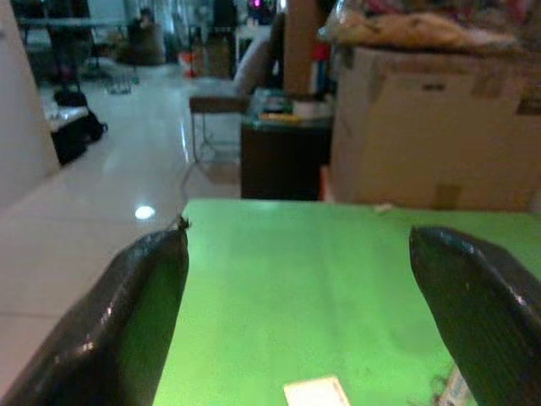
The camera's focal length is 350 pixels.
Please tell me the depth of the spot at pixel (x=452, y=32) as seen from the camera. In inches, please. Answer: Around 21.0 inches.
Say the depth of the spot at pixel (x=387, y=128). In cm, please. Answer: About 55.7 centimeters from the camera.
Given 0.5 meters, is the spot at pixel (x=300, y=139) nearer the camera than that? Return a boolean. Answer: False
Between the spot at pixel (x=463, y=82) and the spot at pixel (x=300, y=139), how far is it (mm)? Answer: About 505 millimeters apart.
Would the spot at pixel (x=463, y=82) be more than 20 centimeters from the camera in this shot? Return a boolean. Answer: True
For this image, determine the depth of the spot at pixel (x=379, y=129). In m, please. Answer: Looks like 0.559 meters.
